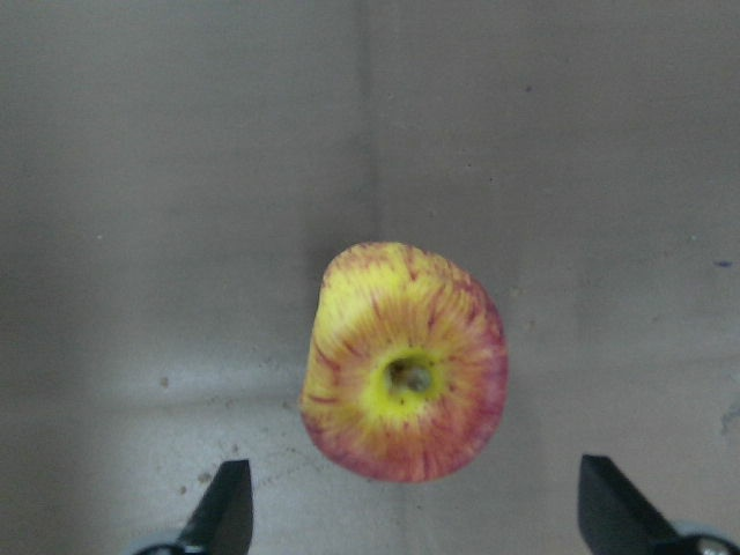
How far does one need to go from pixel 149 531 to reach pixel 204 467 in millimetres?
33

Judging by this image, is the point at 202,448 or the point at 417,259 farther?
the point at 202,448

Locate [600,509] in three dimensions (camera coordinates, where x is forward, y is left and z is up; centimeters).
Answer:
(13.1, -5.6, -5.7)

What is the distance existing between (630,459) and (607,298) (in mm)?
65

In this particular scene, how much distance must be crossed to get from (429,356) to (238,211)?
101 mm

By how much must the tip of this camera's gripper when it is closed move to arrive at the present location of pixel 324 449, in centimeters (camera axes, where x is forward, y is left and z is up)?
(-1.3, 2.5, 1.1)

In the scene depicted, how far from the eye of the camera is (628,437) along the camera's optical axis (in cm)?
21.2

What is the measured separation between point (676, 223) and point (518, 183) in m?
0.065

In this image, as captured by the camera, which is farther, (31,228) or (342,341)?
(31,228)

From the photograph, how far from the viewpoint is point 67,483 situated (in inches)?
8.14

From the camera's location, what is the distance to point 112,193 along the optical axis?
0.669 feet

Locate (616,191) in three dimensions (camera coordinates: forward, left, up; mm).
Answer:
(209, -95, 34)

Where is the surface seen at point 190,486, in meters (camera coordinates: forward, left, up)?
(0.208, 0.070, -0.080)

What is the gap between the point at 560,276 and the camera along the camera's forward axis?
209mm

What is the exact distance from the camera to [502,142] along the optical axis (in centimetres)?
20.7

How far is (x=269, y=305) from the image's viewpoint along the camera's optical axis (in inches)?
8.13

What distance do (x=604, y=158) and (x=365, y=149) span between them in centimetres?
9.2

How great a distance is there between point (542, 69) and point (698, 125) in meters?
0.065

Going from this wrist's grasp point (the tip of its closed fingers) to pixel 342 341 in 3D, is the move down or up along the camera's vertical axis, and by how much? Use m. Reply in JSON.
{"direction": "up", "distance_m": 0.041}

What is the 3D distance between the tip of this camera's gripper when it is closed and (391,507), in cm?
5.9

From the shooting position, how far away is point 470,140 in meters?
0.206

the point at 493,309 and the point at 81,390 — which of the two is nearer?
the point at 493,309

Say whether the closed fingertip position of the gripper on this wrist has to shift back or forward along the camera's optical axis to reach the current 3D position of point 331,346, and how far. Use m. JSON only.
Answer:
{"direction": "back", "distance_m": 0.019}

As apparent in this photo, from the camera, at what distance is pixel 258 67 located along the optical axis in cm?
20.3

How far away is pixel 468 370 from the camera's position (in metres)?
0.144
